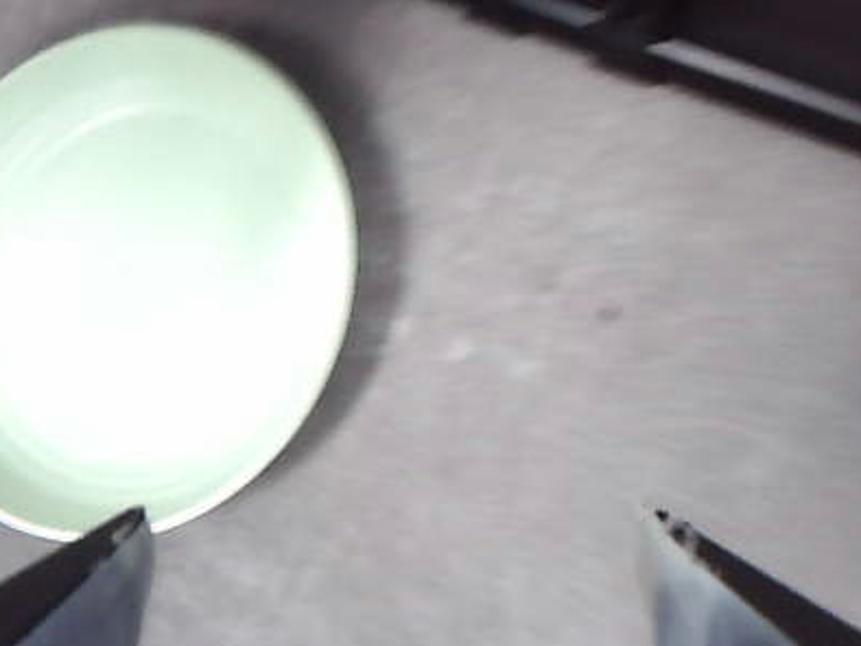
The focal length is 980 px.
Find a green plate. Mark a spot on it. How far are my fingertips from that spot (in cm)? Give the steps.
Where the fingertips would meet: at (412, 533), depth ≈ 13.4 cm
Green plate: at (125, 269), depth ≈ 39.9 cm
Ahead = object depth - fingertip depth = 39.9 - 13.4 = 26.5 cm
Right of the fingertips ≈ -11.6 cm
Down from the fingertips ≈ -5.6 cm
Straight-line distance = √(ahead² + right² + down²) = √(26.5² + (-11.6)² + (-5.6)²) = 29.5 cm
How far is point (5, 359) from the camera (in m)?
0.408
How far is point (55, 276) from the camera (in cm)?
40.8
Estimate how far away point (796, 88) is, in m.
0.314
